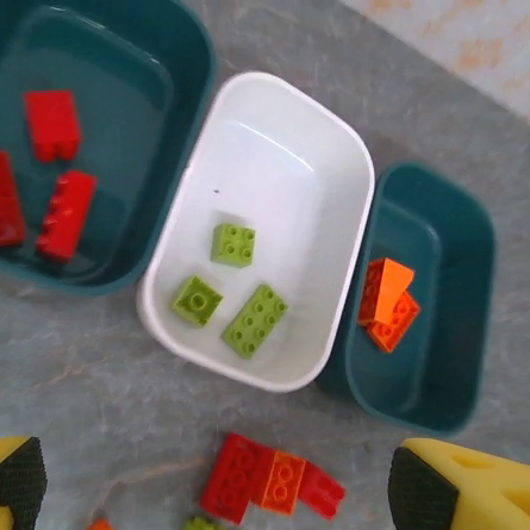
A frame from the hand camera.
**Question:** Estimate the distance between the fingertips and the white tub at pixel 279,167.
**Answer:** The Euclidean distance from the gripper fingertips to the white tub at pixel 279,167 is 15.6 in.

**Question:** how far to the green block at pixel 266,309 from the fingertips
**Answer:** The gap from the gripper tips to the green block at pixel 266,309 is around 12.9 in.

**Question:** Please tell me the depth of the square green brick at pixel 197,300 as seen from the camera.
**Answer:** The distance between the camera and the square green brick at pixel 197,300 comes out to 15.2 in.

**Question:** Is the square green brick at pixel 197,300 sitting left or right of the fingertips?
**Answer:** To bring the tool in line with the square green brick at pixel 197,300, nudge it left.

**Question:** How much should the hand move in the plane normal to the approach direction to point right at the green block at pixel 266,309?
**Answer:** The alignment correction needed for the green block at pixel 266,309 in the gripper's frame is 1.7 in right and 5.0 in down.

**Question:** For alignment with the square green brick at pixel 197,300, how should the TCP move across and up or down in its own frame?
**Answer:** To line the gripper up with the square green brick at pixel 197,300 in its own frame, it should move 0.7 in left and 4.2 in down.

